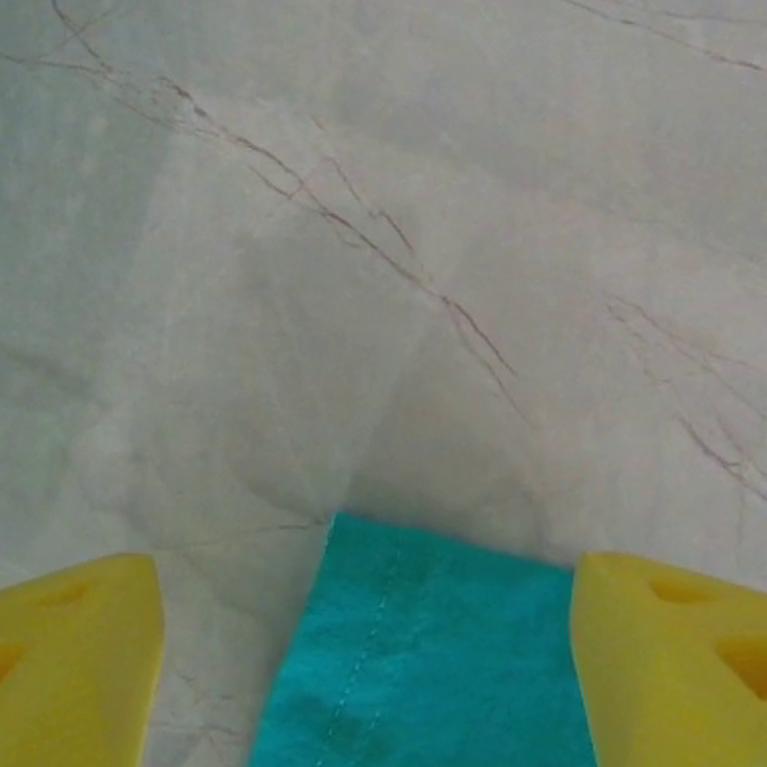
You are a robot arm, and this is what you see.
The forward distance from the fingertips along the gripper's pointing direction to the teal cloth at column 426, row 664 is two centimetres.
The left-right offset of the teal cloth at column 426, row 664 with respect to the end effector is one centimetre to the right.
The gripper's vertical error to the teal cloth at column 426, row 664, expressed in its own frame, is four centimetres down.
